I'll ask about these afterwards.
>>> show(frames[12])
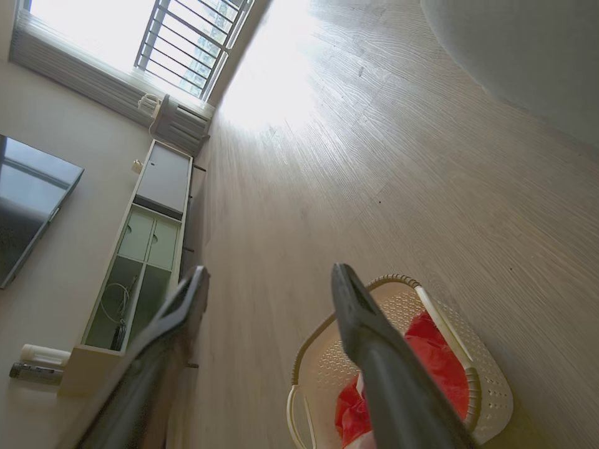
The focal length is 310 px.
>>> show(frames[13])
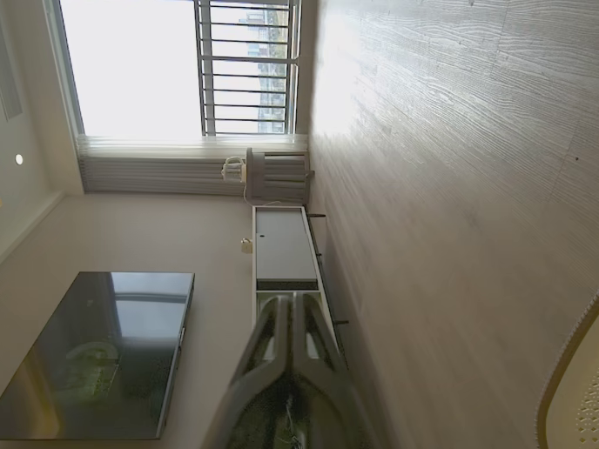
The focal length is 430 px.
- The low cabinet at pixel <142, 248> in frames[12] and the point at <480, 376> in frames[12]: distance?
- 1.63 m
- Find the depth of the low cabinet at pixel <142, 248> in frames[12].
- 1.59 m
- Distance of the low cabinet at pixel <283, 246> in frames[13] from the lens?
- 2.42 m
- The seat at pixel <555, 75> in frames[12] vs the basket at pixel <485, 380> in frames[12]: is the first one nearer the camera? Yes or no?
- Yes
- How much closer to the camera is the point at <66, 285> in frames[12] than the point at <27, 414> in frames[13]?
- 0.26 m
